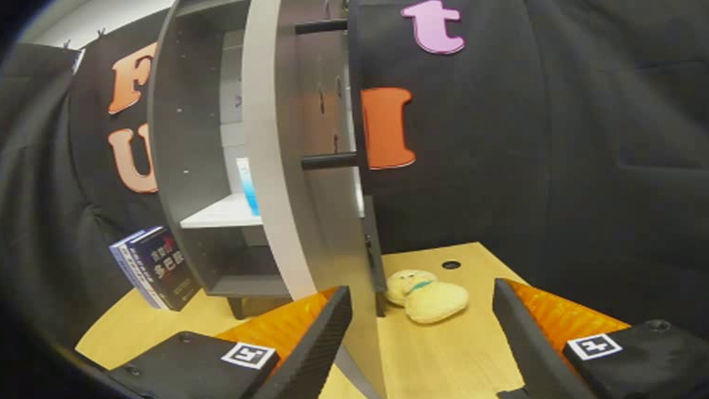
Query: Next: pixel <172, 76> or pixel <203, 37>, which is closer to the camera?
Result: Pixel <172, 76>.
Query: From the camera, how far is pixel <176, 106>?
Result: Roughly 582 millimeters.
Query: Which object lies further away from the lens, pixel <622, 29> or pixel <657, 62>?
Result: Pixel <622, 29>.
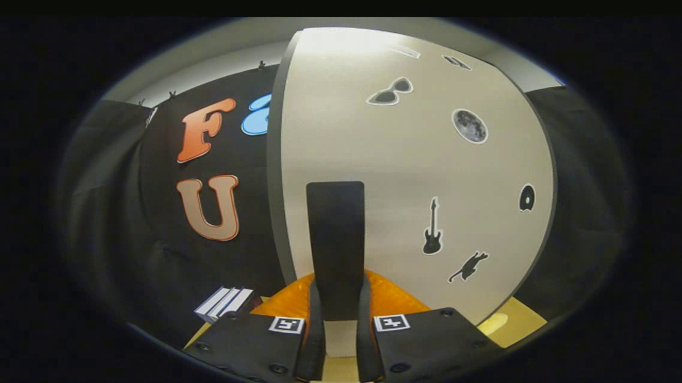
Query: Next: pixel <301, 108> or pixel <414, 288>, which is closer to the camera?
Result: Pixel <301, 108>.
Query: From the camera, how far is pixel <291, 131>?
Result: Roughly 153 millimeters.
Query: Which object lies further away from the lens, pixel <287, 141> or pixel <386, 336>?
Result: Pixel <287, 141>.
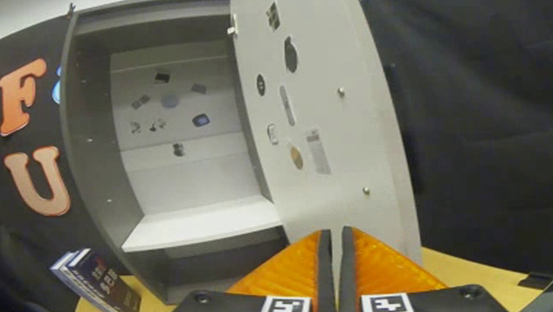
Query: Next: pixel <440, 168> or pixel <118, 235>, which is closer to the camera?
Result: Pixel <118, 235>.
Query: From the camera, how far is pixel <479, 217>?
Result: Roughly 1001 millimeters.
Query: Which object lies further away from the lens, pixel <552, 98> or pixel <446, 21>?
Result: Pixel <446, 21>.
